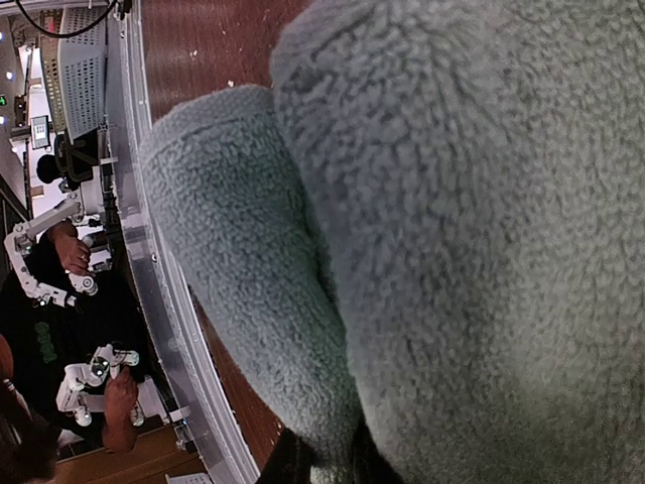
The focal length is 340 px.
<question>Say whether the towel at (232, 211) is less than 2.8cm from the pincer tips.</question>
<answer>no</answer>
